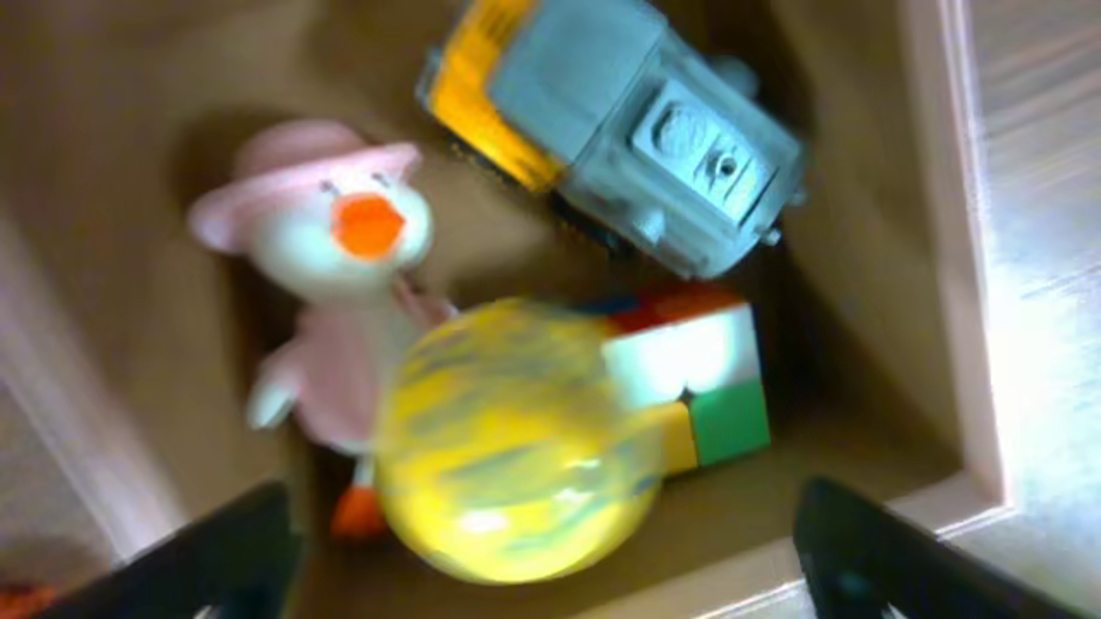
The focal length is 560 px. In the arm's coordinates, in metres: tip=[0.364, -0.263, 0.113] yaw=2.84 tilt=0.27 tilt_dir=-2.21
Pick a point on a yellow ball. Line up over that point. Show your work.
Yellow ball: pixel (515, 437)
Where the gripper would land: (535, 431)
Gap right in the picture ≈ -0.005 m
Gap up in the picture ≈ -0.001 m
Picture right, in the arm's axes = (cos(yaw), sin(yaw)) = (cos(2.84), sin(2.84)) = (-0.955, 0.297)
Picture up, in the arm's axes = (-sin(yaw), cos(yaw)) = (-0.297, -0.955)
Move = gap right × picture right + gap up × picture up = -0.005 × (-0.955, 0.297) + (-0.001) × (-0.297, -0.955) = (0.005, -0.001) m
Target = tip + move = (0.364, -0.263) + (0.005, -0.001) = (0.369, -0.264) m
Distance to move = √(0.005² + (-0.001)²) = 0.005 m
Lined up already (within 0.02 m)? 0.005 < 0.02, so yes
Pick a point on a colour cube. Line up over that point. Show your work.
Colour cube: pixel (709, 387)
Where the gripper would land: (535, 431)
Gap right in the picture ≈ 0.056 m
Gap up in the picture ≈ -0.004 m
Picture right, in the arm's axes = (cos(yaw), sin(yaw)) = (cos(2.84), sin(2.84)) = (-0.955, 0.297)
Picture up, in the arm's axes = (-sin(yaw), cos(yaw)) = (-0.297, -0.955)
Move = gap right × picture right + gap up × picture up = 0.056 × (-0.955, 0.297) + (-0.004) × (-0.297, -0.955) = (-0.052, 0.020) m
Target = tip + move = (0.364, -0.263) + (-0.052, 0.020) = (0.312, -0.243) m
Distance to move = √((-0.052)² + 0.020²) = 0.056 m
Lined up already (within 0.02 m)? 0.056 ≥ 0.02, so no
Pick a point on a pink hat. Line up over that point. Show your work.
Pink hat: pixel (296, 152)
Where the gripper would land: (535, 431)
Gap right in the picture ≈ -0.063 m
Gap up in the picture ≈ 0.064 m
Picture right, in the arm's axes = (cos(yaw), sin(yaw)) = (cos(2.84), sin(2.84)) = (-0.955, 0.297)
Picture up, in the arm's axes = (-sin(yaw), cos(yaw)) = (-0.297, -0.955)
Move = gap right × picture right + gap up × picture up = -0.063 × (-0.955, 0.297) + 0.064 × (-0.297, -0.955) = (0.041, -0.080) m
Target = tip + move = (0.364, -0.263) + (0.041, -0.080) = (0.405, -0.343) m
Distance to move = √(0.041² + (-0.080)²) = 0.090 m
Lined up already (within 0.02 m)? 0.090 ≥ 0.02, so no
